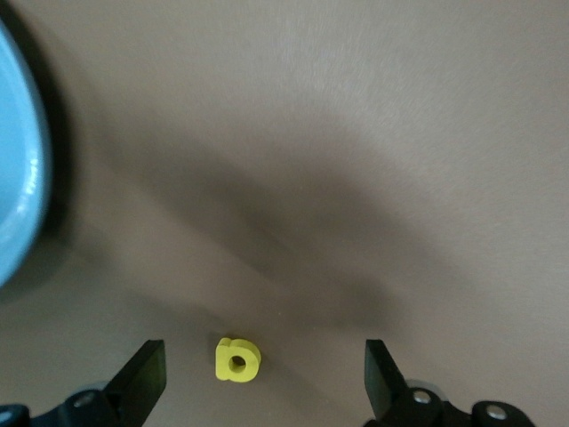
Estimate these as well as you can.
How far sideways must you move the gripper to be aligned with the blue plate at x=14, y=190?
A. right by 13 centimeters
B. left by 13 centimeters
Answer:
B.
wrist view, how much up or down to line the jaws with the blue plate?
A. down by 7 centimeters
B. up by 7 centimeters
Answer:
B.
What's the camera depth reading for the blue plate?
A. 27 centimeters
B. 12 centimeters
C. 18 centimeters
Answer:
C.
